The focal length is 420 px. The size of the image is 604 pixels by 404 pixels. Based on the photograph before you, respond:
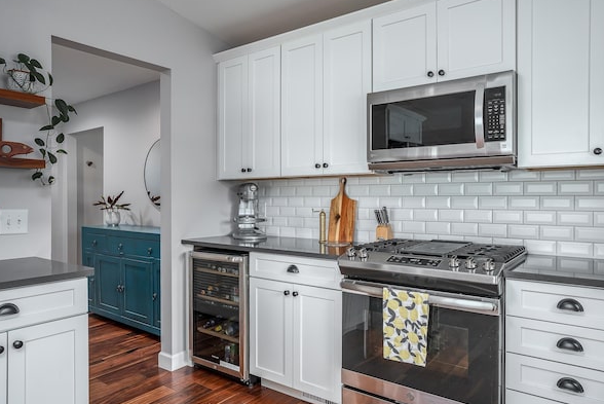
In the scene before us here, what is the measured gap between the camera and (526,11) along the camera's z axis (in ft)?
6.66

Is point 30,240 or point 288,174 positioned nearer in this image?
point 30,240

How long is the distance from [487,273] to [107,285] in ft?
11.9

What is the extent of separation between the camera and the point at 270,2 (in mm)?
2864

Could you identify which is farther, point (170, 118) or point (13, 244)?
point (170, 118)

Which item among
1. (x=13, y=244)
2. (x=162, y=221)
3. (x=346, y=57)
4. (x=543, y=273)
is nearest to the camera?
(x=543, y=273)

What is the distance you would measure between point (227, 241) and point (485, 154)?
1.83 metres

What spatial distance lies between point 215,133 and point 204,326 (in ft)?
4.90

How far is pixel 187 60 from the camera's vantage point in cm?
316

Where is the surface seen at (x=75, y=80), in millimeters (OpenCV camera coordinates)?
(-2397, -1282, 4434)

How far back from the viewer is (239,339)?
2743 millimetres

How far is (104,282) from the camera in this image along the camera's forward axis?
416cm

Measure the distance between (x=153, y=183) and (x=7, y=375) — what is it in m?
2.92

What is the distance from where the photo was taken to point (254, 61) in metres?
3.10

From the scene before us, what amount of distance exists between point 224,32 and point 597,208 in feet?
9.19

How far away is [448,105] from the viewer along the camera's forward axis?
85.2 inches

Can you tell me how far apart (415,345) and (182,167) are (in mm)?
2068

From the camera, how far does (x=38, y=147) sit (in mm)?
2289

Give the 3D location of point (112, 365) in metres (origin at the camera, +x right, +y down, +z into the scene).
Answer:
(-1.42, 1.22, 3.12)

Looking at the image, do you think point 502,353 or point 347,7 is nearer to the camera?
point 502,353

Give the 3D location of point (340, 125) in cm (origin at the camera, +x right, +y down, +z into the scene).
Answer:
(24, -48, 266)

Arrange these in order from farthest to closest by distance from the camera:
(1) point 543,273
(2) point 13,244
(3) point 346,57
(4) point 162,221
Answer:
(4) point 162,221 > (3) point 346,57 > (2) point 13,244 > (1) point 543,273

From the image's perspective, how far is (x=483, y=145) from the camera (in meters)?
2.05
